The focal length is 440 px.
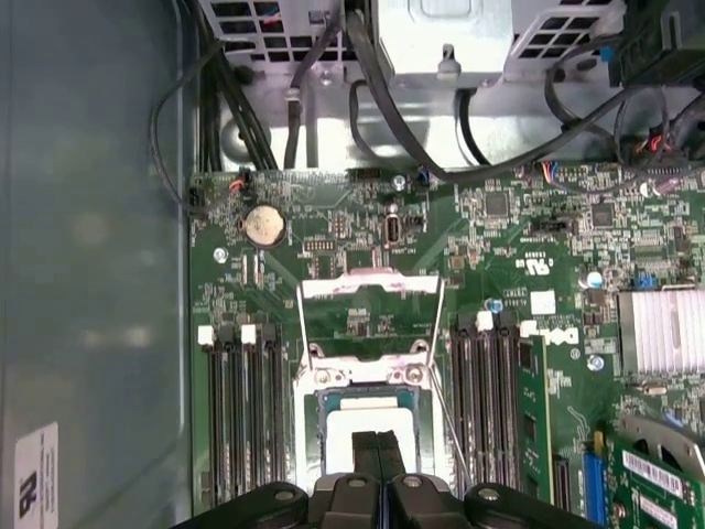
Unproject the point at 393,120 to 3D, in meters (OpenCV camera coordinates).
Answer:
(0.017, -0.059, 0.175)

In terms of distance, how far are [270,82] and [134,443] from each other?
0.651 ft

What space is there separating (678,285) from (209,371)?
0.246 meters

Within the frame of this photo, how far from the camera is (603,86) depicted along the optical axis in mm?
254

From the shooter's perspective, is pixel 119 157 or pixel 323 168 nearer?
pixel 119 157

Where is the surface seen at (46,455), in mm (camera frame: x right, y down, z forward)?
(-82, 50, 117)

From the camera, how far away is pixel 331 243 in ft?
0.753

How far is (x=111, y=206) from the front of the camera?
158 mm

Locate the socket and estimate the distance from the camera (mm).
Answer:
(327, 402), 218 mm

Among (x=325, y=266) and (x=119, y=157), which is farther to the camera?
(x=325, y=266)

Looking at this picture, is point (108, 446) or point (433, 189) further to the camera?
point (433, 189)

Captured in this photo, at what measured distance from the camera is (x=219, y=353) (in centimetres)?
22.0

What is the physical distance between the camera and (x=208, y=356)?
0.220 m

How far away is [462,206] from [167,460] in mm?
190

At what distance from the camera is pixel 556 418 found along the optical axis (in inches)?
8.94

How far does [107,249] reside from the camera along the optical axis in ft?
0.504

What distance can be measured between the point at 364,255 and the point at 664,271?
6.41 inches

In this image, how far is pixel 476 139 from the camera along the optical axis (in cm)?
24.9
